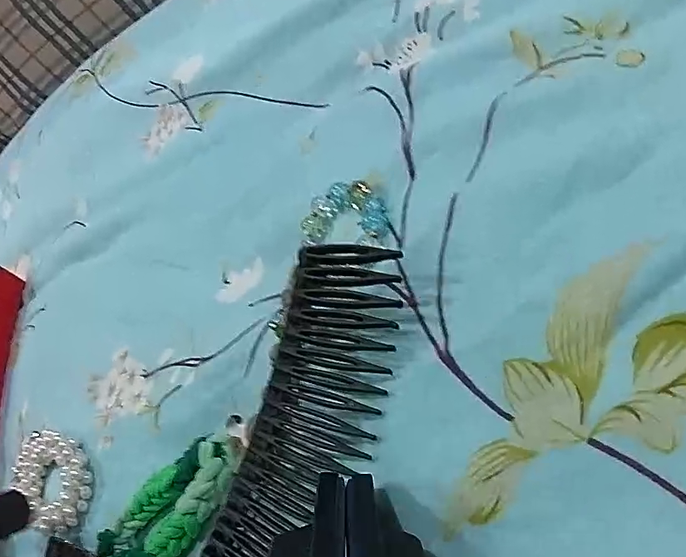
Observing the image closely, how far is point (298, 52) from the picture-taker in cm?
25.8

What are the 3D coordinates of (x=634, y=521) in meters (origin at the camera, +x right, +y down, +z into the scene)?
(0.054, 0.043, 0.075)

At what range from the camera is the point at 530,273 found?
0.12 metres

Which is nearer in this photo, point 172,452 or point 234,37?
point 172,452

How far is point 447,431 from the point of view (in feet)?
0.37

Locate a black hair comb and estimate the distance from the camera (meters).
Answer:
(328, 367), 0.141 meters

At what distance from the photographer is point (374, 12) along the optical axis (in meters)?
0.23

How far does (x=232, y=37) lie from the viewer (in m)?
0.30

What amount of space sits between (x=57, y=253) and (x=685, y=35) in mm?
384

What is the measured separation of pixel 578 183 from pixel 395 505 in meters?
0.09

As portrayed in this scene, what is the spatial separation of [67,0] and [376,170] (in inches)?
15.18

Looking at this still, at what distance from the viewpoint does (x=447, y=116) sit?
0.17 m

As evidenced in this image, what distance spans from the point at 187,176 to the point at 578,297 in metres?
0.23

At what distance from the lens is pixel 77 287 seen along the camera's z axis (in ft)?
0.98

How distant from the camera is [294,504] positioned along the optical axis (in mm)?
126

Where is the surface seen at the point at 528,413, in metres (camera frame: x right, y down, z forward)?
(0.040, 0.028, 0.102)

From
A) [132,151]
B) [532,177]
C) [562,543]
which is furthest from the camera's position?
[132,151]

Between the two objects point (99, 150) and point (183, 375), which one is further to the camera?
point (99, 150)

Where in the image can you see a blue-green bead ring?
(349, 205)
